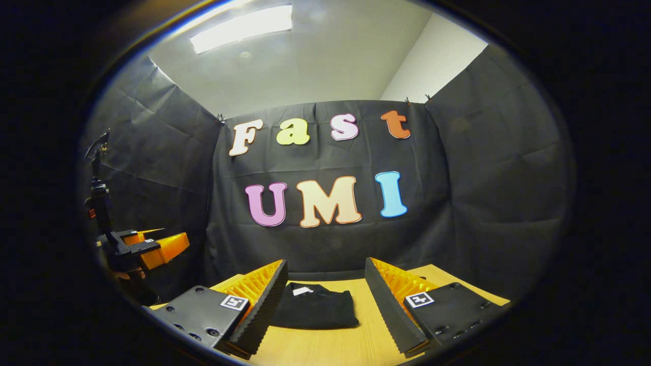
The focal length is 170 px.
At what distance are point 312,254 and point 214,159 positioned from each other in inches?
44.27

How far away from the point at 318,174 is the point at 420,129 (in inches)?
34.60

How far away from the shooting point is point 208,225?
40.52 inches

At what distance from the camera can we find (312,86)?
1.802 metres

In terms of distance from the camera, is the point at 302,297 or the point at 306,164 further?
the point at 306,164

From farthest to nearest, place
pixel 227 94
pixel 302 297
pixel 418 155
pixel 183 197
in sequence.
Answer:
pixel 227 94 → pixel 418 155 → pixel 183 197 → pixel 302 297

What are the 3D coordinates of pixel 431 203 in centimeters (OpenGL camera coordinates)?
(71.2, -3.1, -92.1)

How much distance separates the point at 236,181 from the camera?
3.570 feet

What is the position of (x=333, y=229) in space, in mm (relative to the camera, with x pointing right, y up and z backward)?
(73, -203, -978)

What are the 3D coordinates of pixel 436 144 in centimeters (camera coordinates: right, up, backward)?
(85.4, 46.5, -96.9)

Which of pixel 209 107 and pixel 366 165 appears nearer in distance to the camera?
pixel 366 165

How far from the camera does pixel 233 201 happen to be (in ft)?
3.506

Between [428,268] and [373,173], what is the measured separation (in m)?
0.728

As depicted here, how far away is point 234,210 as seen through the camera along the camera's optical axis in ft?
3.474

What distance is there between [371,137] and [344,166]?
324 mm

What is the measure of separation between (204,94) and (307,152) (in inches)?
86.65

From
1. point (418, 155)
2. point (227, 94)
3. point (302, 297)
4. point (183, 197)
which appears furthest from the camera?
point (227, 94)

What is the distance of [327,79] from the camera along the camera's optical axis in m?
1.686

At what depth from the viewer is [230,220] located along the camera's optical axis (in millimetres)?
1055

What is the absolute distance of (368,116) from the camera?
42.99 inches

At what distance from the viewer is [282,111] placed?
116.4cm

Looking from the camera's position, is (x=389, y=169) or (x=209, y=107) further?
(x=209, y=107)

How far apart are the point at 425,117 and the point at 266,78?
6.371 feet
